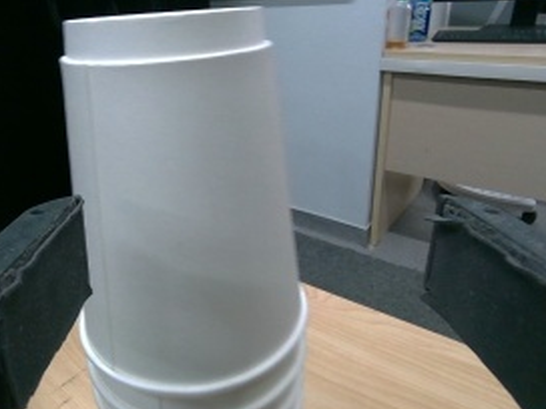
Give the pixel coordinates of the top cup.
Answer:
(183, 199)

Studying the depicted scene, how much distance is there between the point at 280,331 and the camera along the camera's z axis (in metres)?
0.159

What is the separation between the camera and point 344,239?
1.805m

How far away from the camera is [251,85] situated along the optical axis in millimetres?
128

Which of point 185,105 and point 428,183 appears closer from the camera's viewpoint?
point 185,105

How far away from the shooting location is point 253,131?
0.132 metres

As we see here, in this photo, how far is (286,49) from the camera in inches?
62.16

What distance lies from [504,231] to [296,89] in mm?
1605

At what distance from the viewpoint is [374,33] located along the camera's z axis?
139.6 cm

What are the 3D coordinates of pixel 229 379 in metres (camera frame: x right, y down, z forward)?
(-0.015, 0.059, 0.148)

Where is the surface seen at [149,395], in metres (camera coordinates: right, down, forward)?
(-0.042, 0.064, 0.144)

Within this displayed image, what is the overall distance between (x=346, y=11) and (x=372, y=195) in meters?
0.650

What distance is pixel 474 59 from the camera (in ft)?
4.328

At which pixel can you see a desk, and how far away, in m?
(520, 113), 1.306 m

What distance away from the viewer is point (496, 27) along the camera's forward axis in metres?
1.661

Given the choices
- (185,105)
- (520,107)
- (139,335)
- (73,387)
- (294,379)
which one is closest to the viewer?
(185,105)

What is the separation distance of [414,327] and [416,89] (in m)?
1.074

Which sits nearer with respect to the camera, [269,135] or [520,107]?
[269,135]

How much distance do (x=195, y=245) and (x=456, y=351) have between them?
443 millimetres
